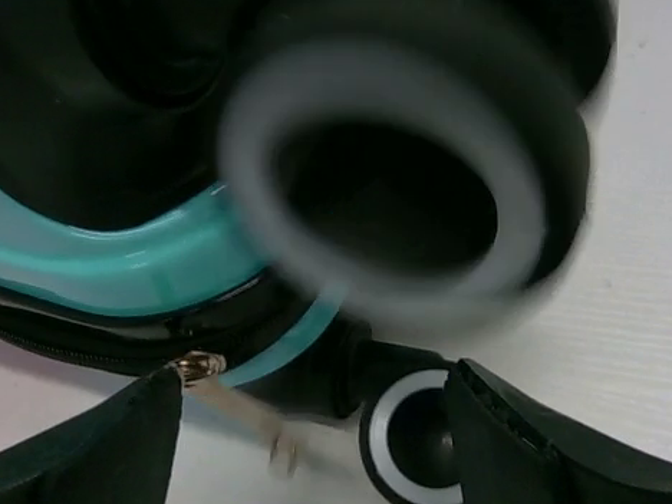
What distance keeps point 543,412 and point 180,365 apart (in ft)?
0.319

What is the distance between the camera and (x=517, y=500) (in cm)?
9.4

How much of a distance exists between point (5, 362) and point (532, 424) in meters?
0.321

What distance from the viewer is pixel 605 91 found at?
298 millimetres

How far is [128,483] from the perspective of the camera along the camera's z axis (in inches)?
3.97

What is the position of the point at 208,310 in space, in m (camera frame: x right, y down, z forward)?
(-0.034, 0.016, 0.150)

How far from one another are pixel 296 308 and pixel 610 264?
15.8 centimetres

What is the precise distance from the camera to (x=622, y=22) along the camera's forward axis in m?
0.318

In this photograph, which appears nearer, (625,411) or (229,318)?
(229,318)

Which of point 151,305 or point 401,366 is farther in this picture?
point 401,366

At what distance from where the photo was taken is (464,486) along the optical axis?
0.128 metres

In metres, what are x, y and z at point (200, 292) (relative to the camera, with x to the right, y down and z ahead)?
(-0.035, 0.011, 0.144)

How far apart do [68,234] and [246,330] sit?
0.056m

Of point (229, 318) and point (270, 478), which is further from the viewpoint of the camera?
point (270, 478)

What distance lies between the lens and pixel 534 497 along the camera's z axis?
8.7cm

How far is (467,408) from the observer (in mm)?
126

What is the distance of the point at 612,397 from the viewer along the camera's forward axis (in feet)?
0.732

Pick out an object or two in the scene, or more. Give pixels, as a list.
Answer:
- blurred wheel [404, 175]
